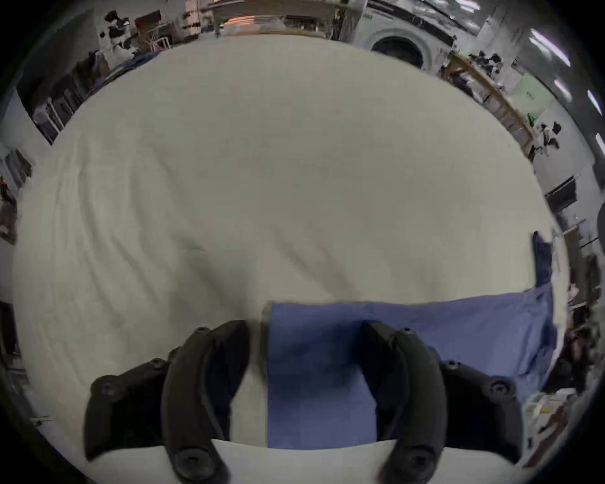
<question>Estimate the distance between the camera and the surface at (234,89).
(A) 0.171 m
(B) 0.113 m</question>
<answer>(A)</answer>
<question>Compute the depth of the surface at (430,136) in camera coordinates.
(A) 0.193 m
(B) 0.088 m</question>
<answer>(A)</answer>
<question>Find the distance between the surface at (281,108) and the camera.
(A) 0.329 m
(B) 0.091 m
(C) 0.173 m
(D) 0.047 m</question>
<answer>(C)</answer>
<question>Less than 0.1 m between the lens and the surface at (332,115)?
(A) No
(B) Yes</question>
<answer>(A)</answer>
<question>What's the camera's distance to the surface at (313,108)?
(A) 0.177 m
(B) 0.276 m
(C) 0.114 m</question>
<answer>(A)</answer>
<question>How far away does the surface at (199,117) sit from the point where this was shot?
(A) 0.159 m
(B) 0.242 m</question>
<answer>(A)</answer>
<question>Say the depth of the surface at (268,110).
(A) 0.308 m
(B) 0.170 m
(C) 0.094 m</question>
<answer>(B)</answer>
